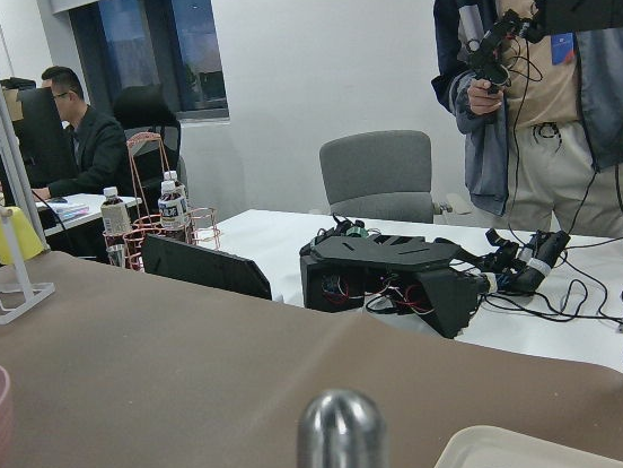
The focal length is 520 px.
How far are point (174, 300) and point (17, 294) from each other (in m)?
0.330

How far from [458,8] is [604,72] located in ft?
1.251

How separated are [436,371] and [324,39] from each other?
245.5 centimetres

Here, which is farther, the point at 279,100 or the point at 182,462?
the point at 279,100

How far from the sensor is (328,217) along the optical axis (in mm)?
1534

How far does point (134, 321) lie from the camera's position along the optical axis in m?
0.784

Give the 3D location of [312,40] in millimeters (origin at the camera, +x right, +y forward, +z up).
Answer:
(2, 2777, 1021)

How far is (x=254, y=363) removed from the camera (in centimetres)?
63.4

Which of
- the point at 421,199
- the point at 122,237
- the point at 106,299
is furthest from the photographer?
the point at 421,199

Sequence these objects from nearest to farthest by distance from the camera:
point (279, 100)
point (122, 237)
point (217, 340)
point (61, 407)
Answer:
point (61, 407)
point (217, 340)
point (122, 237)
point (279, 100)

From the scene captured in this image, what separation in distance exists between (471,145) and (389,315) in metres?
0.708

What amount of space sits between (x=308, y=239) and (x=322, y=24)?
5.674 feet

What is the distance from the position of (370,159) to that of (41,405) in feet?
5.506

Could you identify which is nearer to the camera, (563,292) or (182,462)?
(182,462)

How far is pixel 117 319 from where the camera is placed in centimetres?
80.0

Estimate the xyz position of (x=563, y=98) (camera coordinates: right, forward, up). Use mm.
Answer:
(624, 1317, 334)

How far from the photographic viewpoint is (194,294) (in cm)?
85.6

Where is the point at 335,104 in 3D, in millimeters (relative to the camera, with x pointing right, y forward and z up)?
(129, 2820, 693)

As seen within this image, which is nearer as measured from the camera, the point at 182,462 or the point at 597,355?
the point at 182,462

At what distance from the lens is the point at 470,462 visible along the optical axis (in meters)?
0.442

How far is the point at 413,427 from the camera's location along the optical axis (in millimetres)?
496

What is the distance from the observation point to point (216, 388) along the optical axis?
59.3 cm

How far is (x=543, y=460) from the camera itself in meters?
0.436
